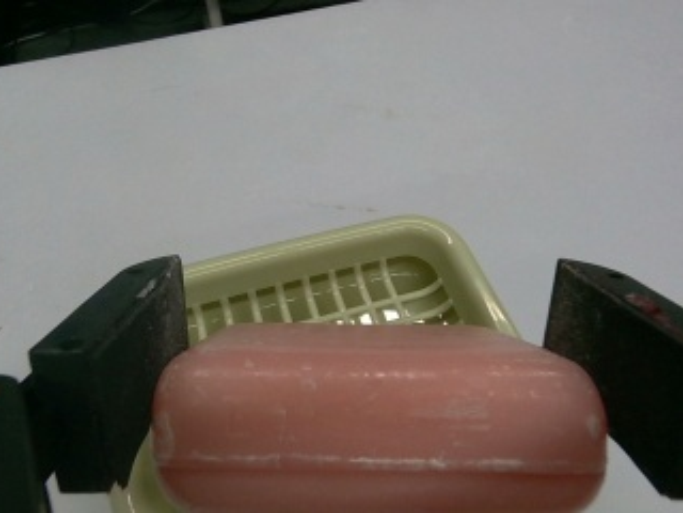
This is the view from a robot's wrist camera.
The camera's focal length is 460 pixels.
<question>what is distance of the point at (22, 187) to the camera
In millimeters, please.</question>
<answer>Approximately 215 millimeters.</answer>
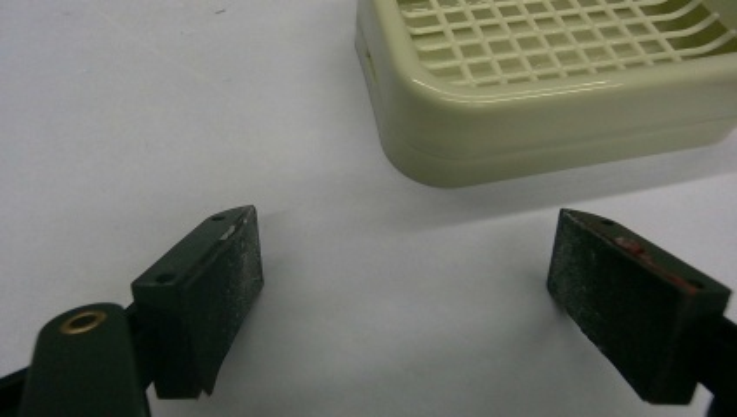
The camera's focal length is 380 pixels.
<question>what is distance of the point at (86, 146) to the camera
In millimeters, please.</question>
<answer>Approximately 122 millimeters.</answer>
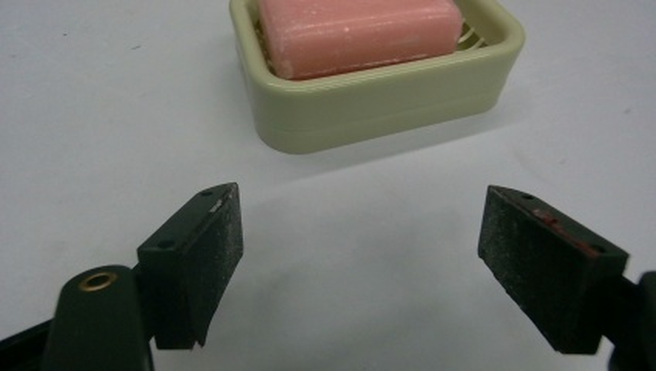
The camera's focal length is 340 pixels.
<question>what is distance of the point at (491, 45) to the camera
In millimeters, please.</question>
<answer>Approximately 154 millimeters.</answer>
